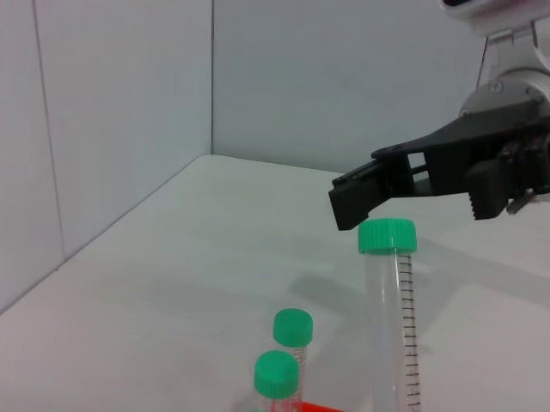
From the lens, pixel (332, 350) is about 43.4 centimeters away.
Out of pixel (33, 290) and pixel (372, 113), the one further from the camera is pixel (372, 113).
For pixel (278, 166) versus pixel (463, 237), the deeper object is pixel (278, 166).
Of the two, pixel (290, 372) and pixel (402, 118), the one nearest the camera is pixel (290, 372).
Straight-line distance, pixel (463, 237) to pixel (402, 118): 20.8 centimeters.
